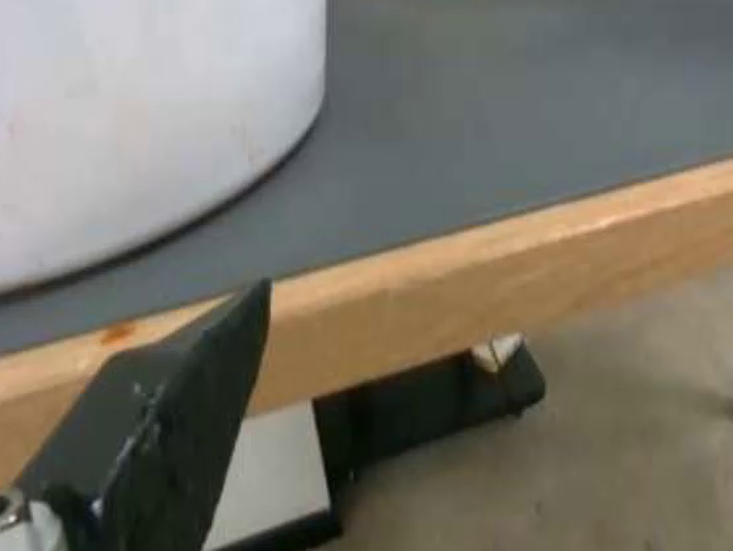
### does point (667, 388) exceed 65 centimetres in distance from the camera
Yep.

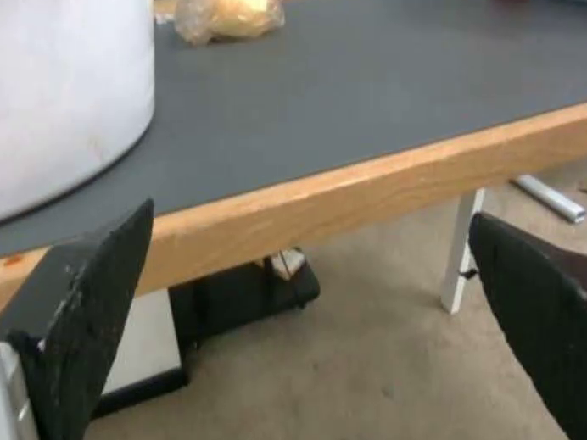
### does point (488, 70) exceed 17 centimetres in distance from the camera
Yep.

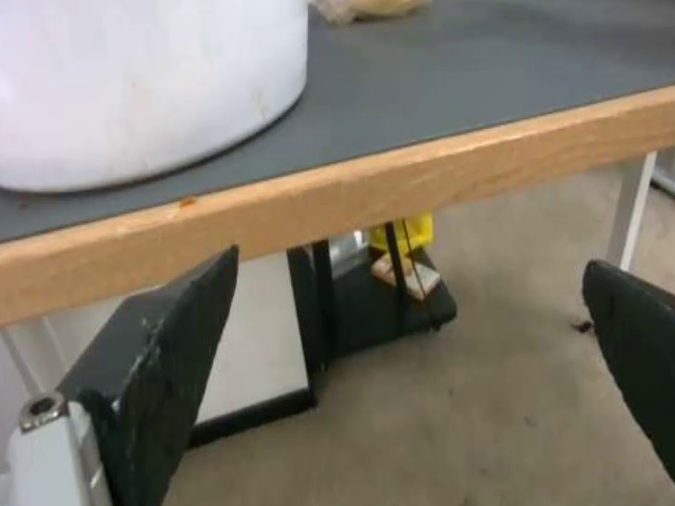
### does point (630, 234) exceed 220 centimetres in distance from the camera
Nope.

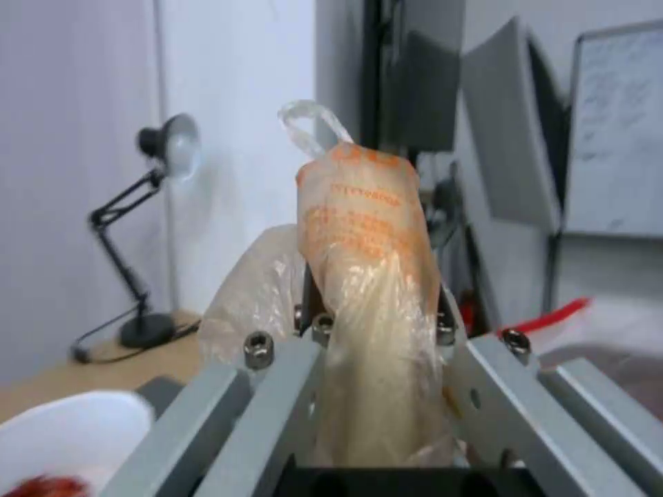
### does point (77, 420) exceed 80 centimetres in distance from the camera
Nope.

